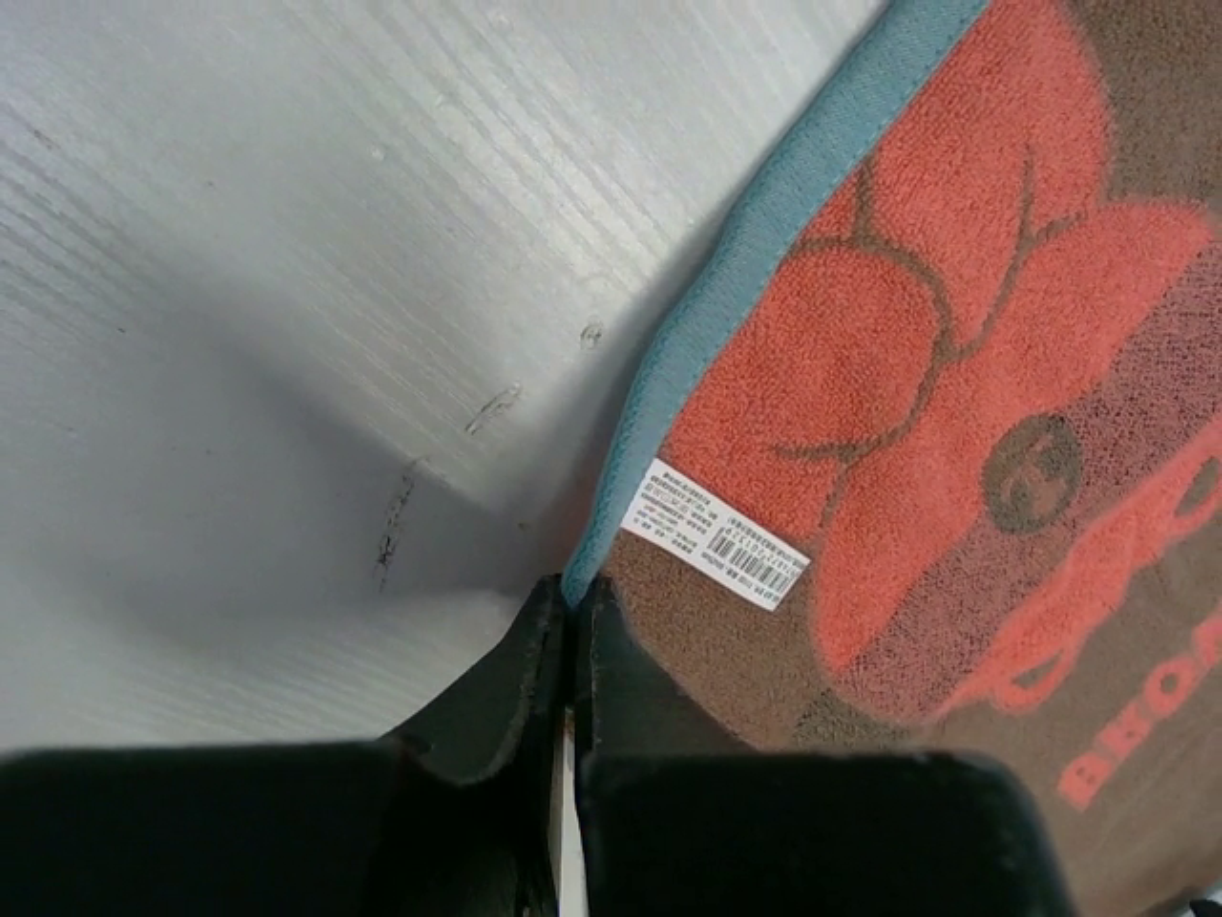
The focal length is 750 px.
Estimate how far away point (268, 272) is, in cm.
11.0
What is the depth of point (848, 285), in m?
0.15
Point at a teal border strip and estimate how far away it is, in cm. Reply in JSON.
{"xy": [913, 33], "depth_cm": 13.4}
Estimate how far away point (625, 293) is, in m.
0.13
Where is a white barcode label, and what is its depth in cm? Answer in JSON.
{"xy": [676, 514], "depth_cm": 15.8}
